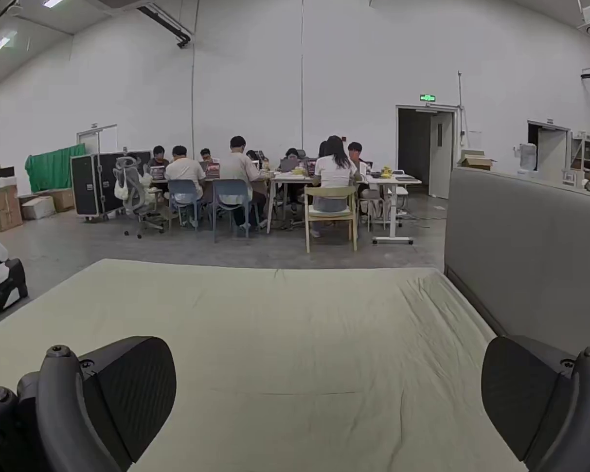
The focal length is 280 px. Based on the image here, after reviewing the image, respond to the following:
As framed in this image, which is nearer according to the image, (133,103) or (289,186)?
(289,186)

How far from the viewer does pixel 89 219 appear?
16.329 ft

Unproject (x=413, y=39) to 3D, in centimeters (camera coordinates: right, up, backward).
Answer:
(257.3, 439.0, -474.3)

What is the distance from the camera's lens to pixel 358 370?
0.692 m

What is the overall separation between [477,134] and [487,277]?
20.243 ft

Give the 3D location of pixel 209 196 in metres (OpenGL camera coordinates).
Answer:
(-1.201, 0.526, -3.736)

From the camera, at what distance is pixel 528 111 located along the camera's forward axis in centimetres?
482.2

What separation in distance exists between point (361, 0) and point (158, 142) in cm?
586.5

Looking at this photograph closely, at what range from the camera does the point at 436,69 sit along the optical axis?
192.72 inches

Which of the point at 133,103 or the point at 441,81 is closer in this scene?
the point at 441,81

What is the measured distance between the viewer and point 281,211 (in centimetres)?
476.4

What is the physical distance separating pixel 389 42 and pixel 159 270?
20.541 feet

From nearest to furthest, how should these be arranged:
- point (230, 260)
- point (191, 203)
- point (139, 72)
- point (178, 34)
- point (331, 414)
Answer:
point (331, 414) → point (230, 260) → point (191, 203) → point (178, 34) → point (139, 72)

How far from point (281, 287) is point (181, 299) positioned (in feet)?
1.432

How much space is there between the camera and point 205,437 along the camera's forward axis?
49.8 cm

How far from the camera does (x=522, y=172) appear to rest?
11.147 ft

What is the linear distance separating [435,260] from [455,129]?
4.403m

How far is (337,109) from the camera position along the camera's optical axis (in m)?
5.451

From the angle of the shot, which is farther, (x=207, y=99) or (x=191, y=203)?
(x=207, y=99)

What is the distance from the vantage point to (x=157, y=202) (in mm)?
3922

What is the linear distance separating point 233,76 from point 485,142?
6.128m

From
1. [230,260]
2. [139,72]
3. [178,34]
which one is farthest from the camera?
[139,72]

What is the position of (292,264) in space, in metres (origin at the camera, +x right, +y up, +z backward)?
(-0.026, -0.285, -2.717)
